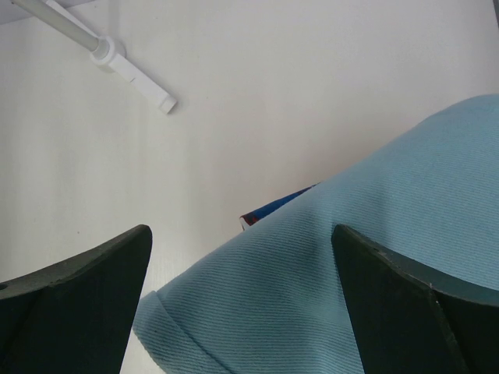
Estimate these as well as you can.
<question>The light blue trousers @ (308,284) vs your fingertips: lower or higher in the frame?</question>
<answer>Lower.</answer>
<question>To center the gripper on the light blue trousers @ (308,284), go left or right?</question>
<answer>Right.</answer>
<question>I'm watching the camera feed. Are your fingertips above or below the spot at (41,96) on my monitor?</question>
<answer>Below.</answer>
